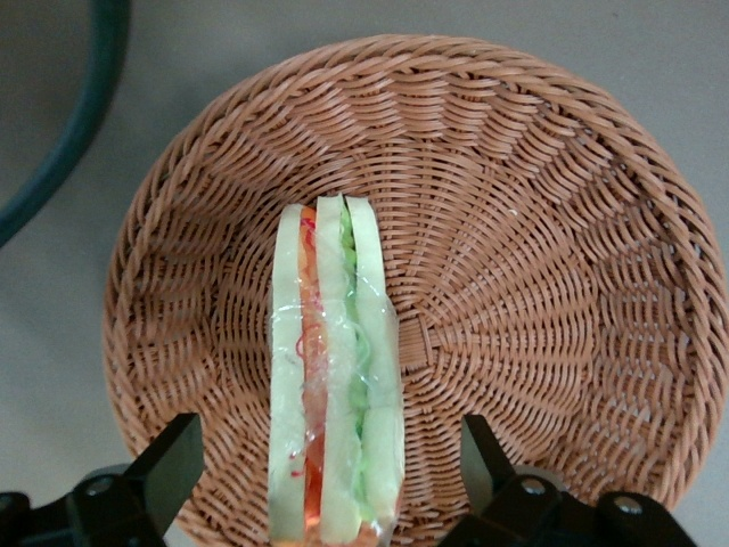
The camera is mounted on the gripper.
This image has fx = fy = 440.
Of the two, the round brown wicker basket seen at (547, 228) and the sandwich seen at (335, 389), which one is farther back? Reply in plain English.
The round brown wicker basket, by depth.
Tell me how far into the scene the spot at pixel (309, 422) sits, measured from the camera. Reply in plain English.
Around 15.7 centimeters.
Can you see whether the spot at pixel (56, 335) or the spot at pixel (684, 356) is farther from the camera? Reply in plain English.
Probably the spot at pixel (56, 335).
